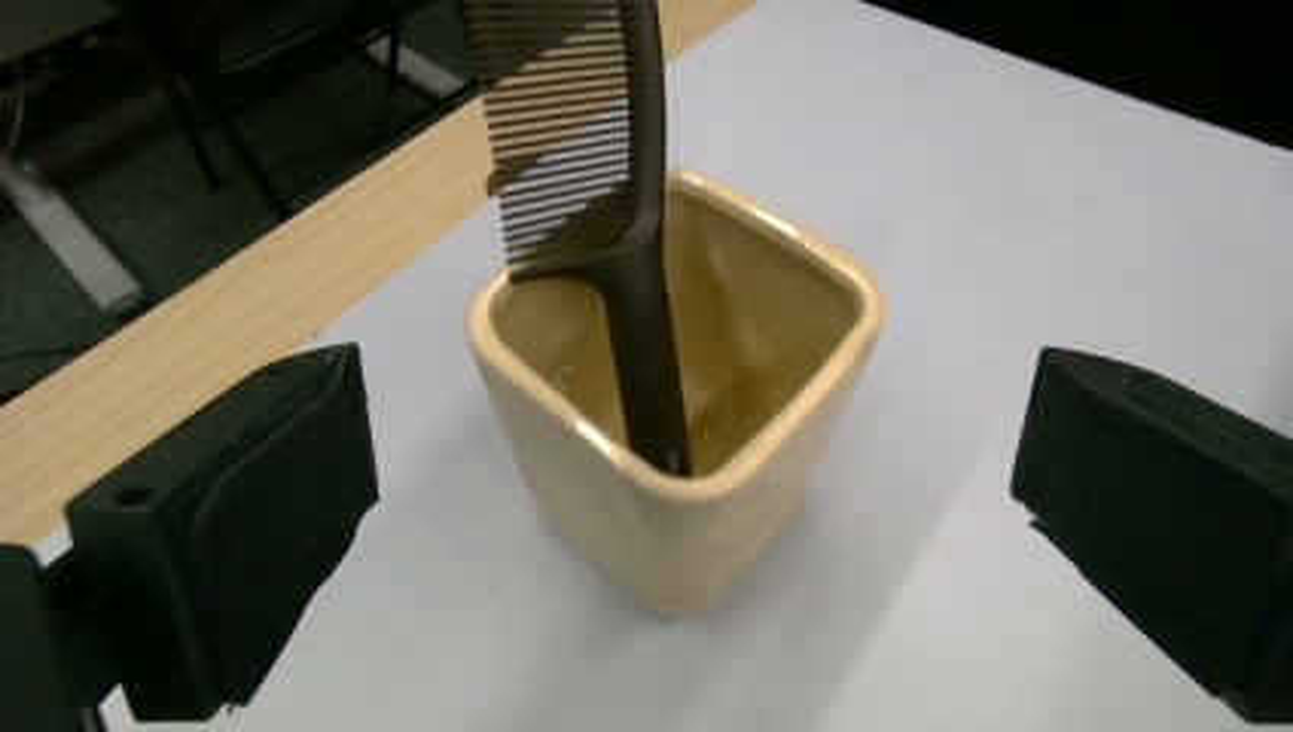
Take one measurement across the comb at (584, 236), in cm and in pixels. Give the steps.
Real size ≈ 3.9 cm
Endpoints: (507, 244), (659, 229)
Apparent size = sqrt((659 - 507)^2 + (244 - 229)^2) = 153 px
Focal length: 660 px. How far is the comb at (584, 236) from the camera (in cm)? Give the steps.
Depth = focal length * real size / apparent size = 660 * 3.9 / 153 = 16.8 cm
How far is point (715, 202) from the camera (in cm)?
18.4
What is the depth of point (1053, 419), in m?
0.09
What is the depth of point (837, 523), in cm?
24.4
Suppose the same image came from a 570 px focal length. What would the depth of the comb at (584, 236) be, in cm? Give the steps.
Depth = focal length * real size / apparent size = 570 * 3.9 / 153 = 14.5 cm
